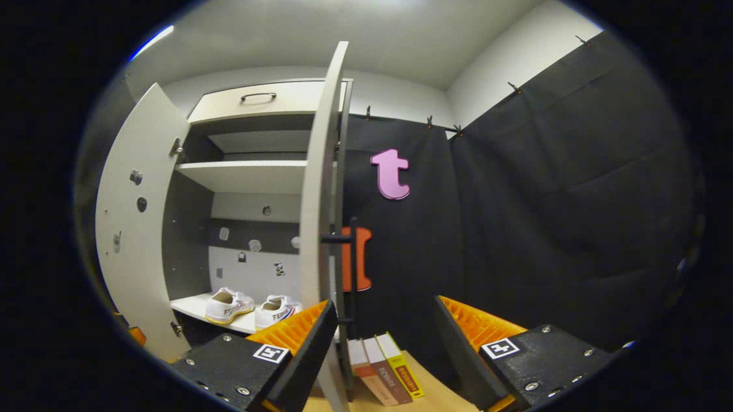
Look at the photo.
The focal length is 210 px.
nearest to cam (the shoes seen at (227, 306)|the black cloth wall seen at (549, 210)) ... shoes
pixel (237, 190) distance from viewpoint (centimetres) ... 62.7
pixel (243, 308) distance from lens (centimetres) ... 45.6
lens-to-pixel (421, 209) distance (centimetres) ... 94.0
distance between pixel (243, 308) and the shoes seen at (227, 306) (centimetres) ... 10.3
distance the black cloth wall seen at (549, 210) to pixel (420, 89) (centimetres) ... 182.6
